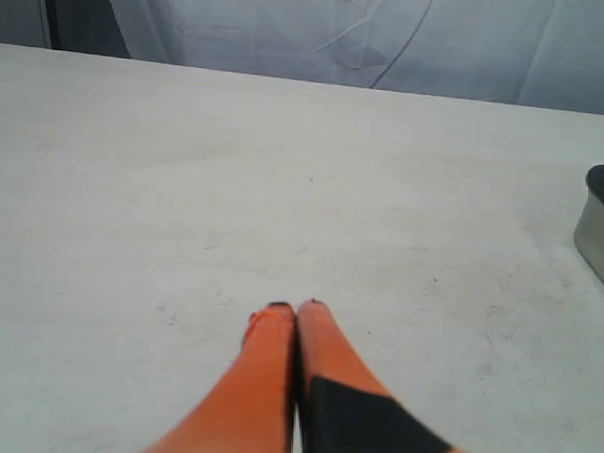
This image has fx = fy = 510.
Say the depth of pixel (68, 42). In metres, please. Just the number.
0.86
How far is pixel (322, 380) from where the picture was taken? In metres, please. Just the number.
0.08
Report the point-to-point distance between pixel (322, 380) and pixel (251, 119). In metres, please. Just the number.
0.51
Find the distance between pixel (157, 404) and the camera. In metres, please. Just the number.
0.29
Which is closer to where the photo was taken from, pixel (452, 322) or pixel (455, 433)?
pixel (455, 433)
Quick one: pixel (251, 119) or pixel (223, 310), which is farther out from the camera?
pixel (251, 119)
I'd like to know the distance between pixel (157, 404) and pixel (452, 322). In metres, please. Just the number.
0.20
